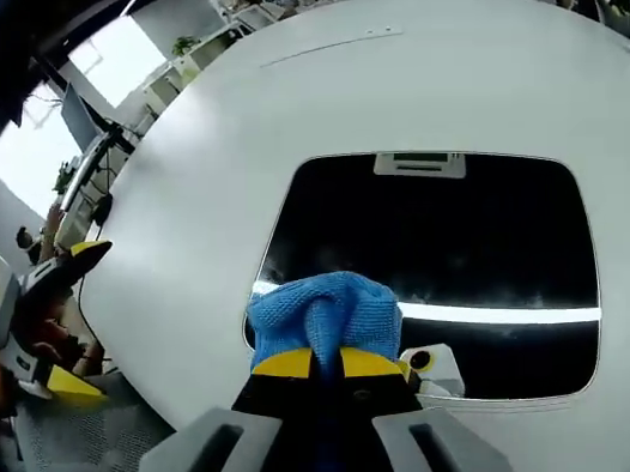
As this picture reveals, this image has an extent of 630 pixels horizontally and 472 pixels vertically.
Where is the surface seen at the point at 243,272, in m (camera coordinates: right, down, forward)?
(-0.055, 0.028, 0.187)

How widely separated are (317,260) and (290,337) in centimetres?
6.1

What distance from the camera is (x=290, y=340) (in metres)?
0.111

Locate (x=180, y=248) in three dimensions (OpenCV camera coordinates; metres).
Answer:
(-0.141, 0.013, 0.237)

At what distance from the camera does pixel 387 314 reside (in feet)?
0.345

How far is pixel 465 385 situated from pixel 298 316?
92 millimetres

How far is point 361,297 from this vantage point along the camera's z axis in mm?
112

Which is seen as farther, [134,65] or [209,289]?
[134,65]

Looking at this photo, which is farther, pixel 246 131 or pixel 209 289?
pixel 246 131

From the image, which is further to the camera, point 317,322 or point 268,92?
point 268,92

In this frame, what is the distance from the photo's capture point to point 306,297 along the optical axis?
0.361 feet

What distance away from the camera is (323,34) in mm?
424

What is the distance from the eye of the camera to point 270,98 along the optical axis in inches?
12.71

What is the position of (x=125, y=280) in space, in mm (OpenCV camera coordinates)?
(-253, 60, 261)

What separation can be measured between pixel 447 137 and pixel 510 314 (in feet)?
0.467

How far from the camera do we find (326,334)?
10.3cm

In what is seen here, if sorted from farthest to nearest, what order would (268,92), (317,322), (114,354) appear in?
(268,92)
(114,354)
(317,322)

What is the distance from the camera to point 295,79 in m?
0.328

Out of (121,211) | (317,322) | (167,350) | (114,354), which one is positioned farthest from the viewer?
(121,211)

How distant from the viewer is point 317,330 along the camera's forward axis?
0.104 metres

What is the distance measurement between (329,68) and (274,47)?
326 mm

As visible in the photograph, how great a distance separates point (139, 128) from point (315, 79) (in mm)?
5138

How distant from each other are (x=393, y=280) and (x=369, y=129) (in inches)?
5.58
